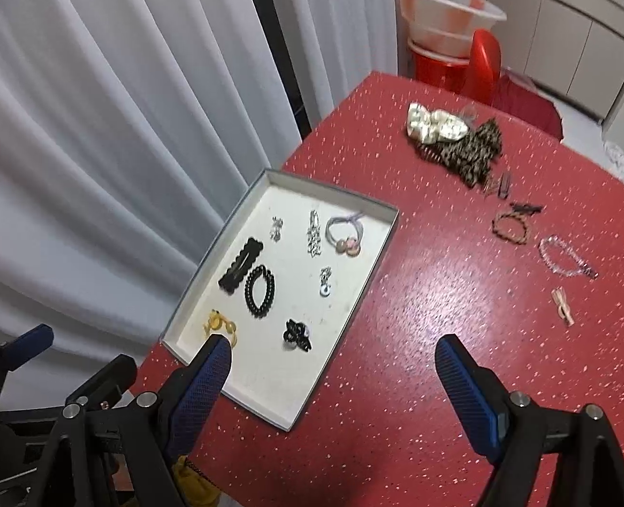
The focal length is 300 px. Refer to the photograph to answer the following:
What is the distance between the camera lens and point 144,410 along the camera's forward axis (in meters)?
0.07

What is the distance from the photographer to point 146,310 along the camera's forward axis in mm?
577

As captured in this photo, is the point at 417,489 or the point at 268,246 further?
the point at 268,246

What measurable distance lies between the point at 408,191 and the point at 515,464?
0.39 m

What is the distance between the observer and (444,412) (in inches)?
10.62

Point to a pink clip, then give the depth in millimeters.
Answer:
(563, 306), 274 millimeters

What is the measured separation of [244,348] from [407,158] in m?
0.36

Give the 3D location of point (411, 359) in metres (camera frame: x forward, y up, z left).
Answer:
(0.304, -0.120, -0.111)

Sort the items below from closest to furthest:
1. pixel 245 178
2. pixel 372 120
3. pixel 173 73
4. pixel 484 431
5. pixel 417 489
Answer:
pixel 484 431
pixel 417 489
pixel 173 73
pixel 372 120
pixel 245 178

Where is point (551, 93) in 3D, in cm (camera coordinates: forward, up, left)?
(112.6, 98.0, -140.4)

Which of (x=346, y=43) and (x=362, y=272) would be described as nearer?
(x=362, y=272)

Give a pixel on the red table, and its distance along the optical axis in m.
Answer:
(436,317), 0.318 m

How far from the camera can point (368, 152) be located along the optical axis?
441mm

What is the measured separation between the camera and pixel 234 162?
1.948 ft

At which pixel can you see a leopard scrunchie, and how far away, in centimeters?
(476, 154), 36.4 centimeters

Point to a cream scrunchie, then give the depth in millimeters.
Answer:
(436, 123), 401 millimeters

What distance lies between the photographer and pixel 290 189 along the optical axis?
434 millimetres

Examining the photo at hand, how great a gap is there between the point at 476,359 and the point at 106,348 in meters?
0.68

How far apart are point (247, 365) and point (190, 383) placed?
0.897 feet

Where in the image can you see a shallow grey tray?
(369, 264)

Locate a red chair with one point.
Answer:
(484, 63)

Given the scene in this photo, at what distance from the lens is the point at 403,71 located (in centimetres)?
113.6

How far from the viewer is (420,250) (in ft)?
1.17
